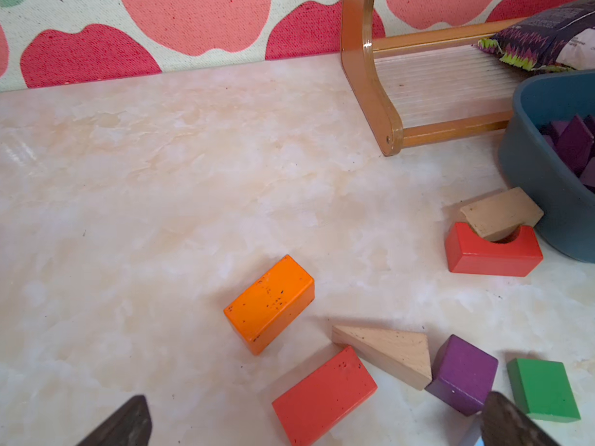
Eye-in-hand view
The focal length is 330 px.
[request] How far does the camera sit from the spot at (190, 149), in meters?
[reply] 0.358
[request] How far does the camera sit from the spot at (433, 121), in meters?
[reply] 0.358
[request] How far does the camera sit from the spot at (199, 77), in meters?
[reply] 0.438
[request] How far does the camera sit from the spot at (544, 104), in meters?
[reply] 0.285
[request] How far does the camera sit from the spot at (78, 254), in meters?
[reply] 0.290
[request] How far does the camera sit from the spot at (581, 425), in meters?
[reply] 0.193
